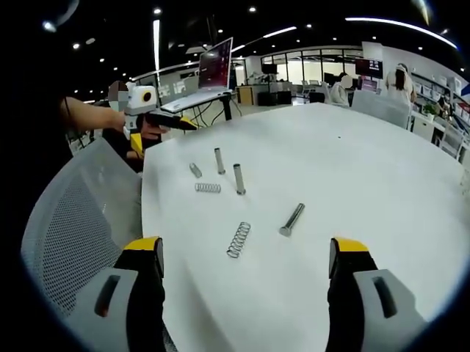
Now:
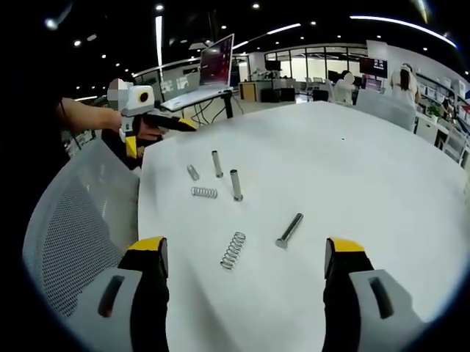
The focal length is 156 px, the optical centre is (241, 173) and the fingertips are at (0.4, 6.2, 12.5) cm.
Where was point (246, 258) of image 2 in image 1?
[250, 248]
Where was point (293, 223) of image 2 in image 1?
[295, 213]
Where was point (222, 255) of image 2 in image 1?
[228, 244]
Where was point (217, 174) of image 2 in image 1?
[219, 171]
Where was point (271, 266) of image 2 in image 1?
[276, 254]
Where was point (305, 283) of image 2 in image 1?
[308, 276]
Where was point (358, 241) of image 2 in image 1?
[361, 241]
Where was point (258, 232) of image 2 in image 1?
[261, 222]
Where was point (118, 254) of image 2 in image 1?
[119, 250]
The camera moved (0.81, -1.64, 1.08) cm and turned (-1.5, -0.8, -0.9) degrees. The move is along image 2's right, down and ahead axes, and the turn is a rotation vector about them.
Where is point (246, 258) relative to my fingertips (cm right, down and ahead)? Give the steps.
Match in image 1: (250, 248)
Lens distortion: too large to triangulate
Depth ≈ 17.7 cm
Right of the camera ≈ 0.6 cm
Down from the camera ≈ 10.8 cm
Offset = (right, down, depth) - fingertips = (0.6, 10.8, 17.7) - (0.4, 6.2, 12.5) = (0.2, 4.6, 5.2) cm
Between the fingers? no
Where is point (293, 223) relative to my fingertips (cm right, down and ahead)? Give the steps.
Match in image 1: (295, 213)
Lens distortion: too large to triangulate
Depth ≈ 20.2 cm
Right of the camera ≈ 7.3 cm
Down from the camera ≈ 7.1 cm
Offset = (right, down, depth) - fingertips = (7.3, 7.1, 20.2) - (0.4, 6.2, 12.5) = (6.9, 0.9, 7.7) cm
Between the fingers? no
